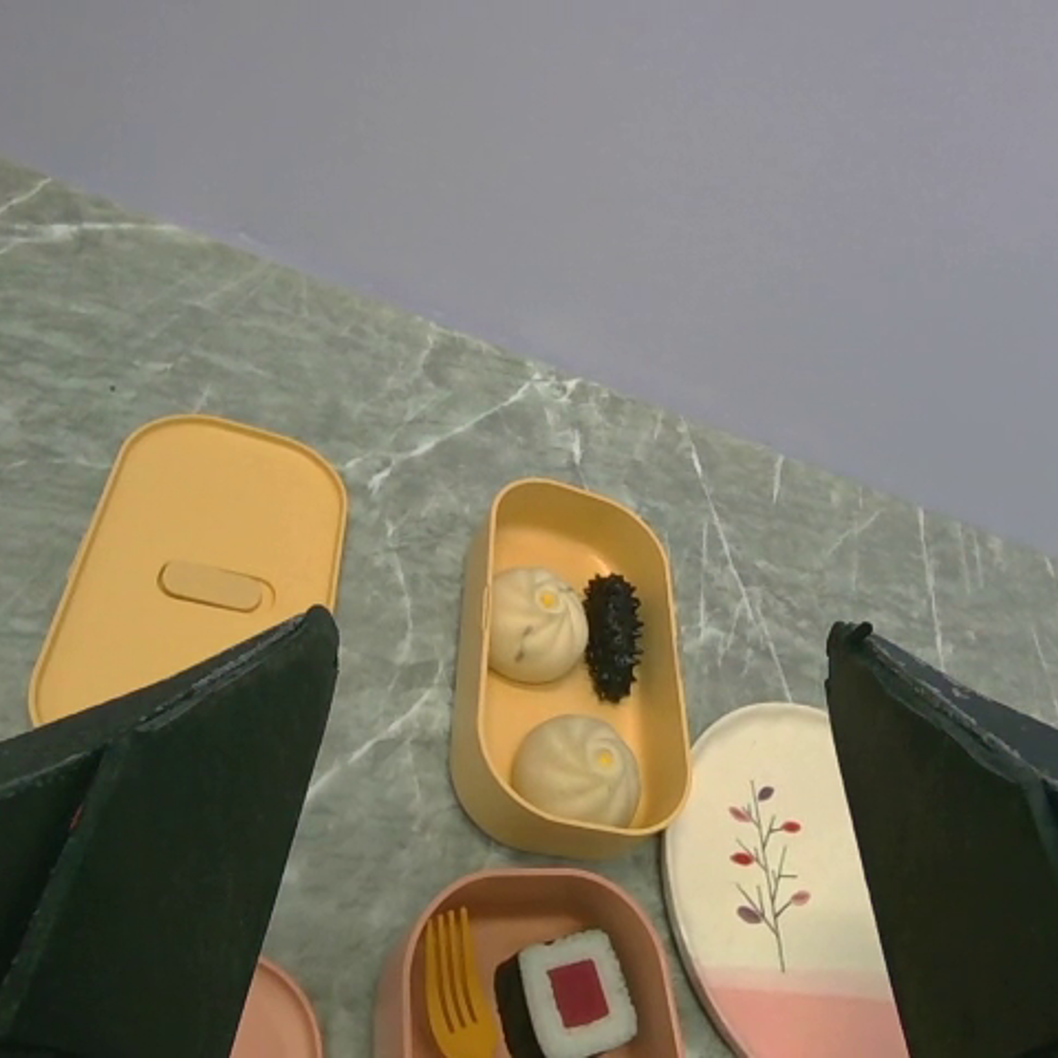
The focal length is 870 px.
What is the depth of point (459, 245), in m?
0.539
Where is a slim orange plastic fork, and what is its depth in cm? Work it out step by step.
Position in the image: (461, 1012)
Edge pixels: (427, 996), (478, 982)
Size in the image = sqrt((478 - 427)^2 + (996 - 982)^2) = 53 px
Actual size: about 1.9 cm
Depth = focal length * actual size / size in the image = 870 * 1.9 / 53 = 31.2 cm
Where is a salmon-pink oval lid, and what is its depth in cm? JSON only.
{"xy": [278, 1023], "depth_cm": 28.2}
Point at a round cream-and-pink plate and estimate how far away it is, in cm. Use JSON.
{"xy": [763, 880], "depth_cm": 41.3}
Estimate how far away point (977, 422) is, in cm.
67.9
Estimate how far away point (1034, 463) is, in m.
0.719
